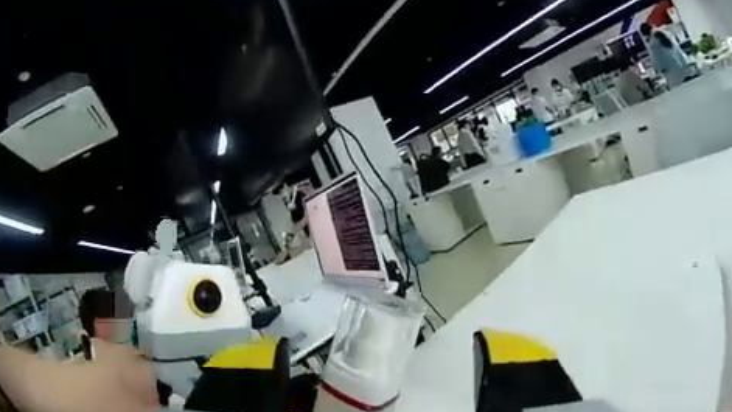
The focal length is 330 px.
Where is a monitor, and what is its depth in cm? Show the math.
Pixel: (341, 224)
Endpoints: (329, 186), (356, 283)
Span in the image = √((356 − 329)² + (283 − 186)²) = 101 px
Actual span ≈ 23.0 cm
Depth = focal length × actual span / span in the image = 330 × 23.0 / 101 = 75.1 cm
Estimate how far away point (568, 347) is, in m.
0.376
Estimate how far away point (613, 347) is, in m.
0.316
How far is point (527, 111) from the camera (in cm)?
495.4
